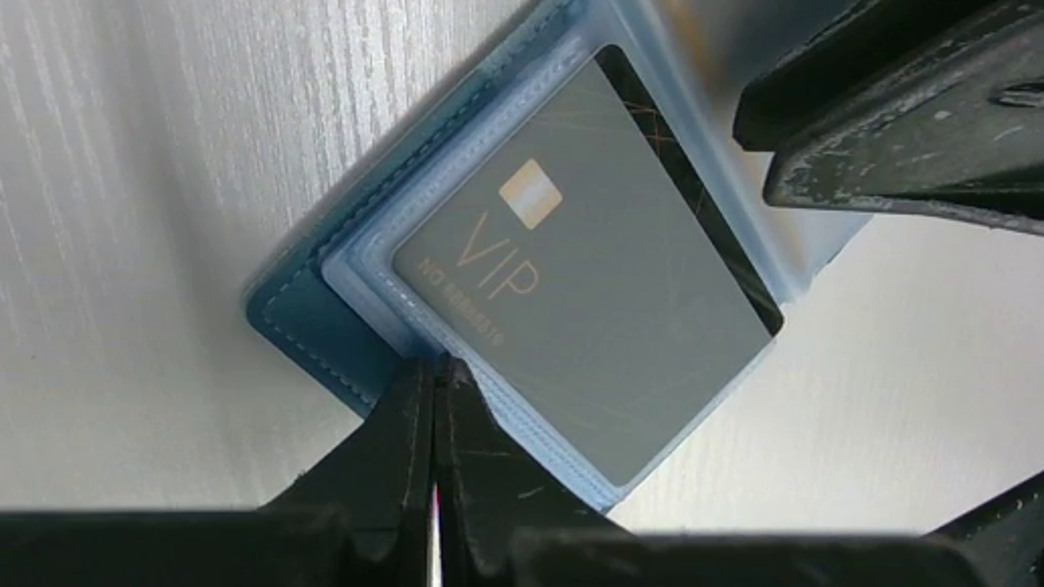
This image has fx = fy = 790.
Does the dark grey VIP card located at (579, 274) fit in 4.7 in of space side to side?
Yes
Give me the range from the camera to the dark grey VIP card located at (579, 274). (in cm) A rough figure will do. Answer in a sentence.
Measured from the camera, the dark grey VIP card located at (579, 274) is 15 cm away.
